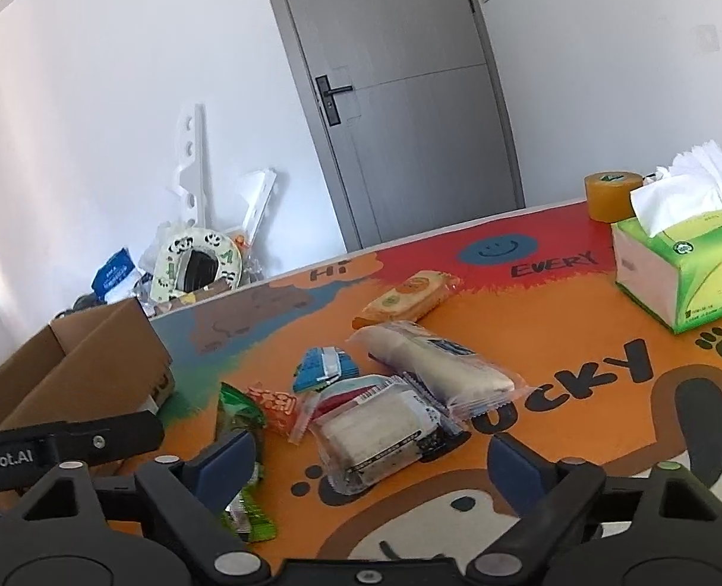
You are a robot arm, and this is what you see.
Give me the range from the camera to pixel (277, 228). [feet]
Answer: 6.6
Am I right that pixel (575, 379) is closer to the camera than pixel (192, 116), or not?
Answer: Yes
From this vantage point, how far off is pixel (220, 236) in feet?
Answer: 5.5
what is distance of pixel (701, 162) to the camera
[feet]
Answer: 0.9
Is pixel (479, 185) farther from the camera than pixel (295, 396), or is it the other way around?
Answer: pixel (479, 185)
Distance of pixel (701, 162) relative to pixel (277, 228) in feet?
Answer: 6.1
